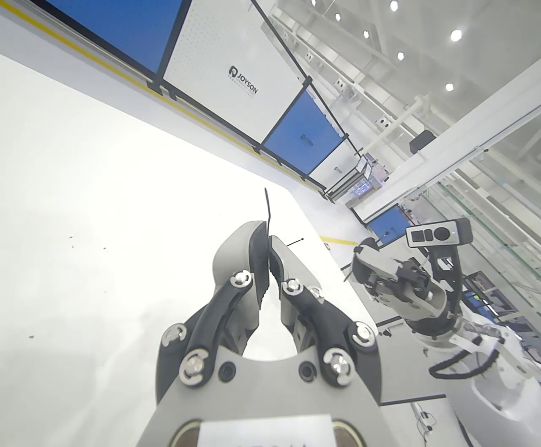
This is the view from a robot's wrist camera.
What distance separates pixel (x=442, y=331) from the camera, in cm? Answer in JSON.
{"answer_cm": 23.0}
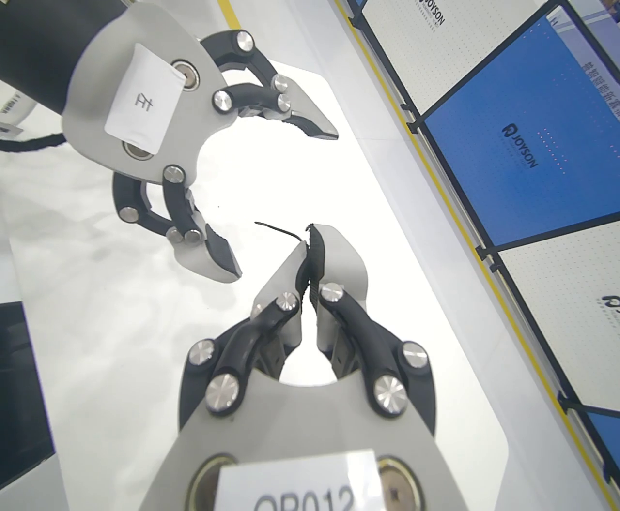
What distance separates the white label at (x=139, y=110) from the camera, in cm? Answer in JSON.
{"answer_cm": 9.4}
